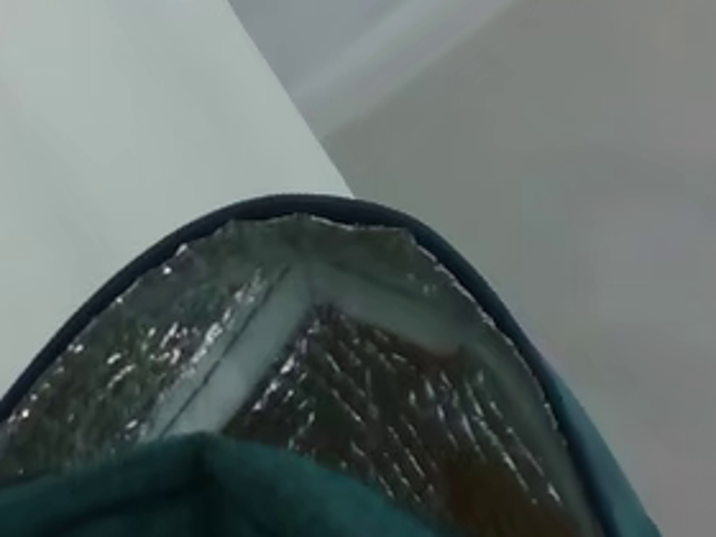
**Question:** From this vantage point, how far off is point (x=602, y=320)?
**Answer:** The camera is 1.57 m from point (x=602, y=320).

**Question:** Depth-wise, which is further back, point (x=671, y=149) or point (x=134, y=101)?
**Answer:** My answer is point (x=671, y=149).

**Question:** Looking at this photo, what's the depth of point (x=528, y=52)?
**Answer:** I'd estimate 1.52 m.

**Question:** Compute the depth of point (x=535, y=108) in camera coordinates.
**Answer:** About 1.53 m from the camera.

**Question:** camera to point (x=663, y=482) distance pls
**Answer:** 1.62 m, roughly.

**Question:** Say the depth of point (x=681, y=159).
**Answer:** Estimated at 1.51 m.

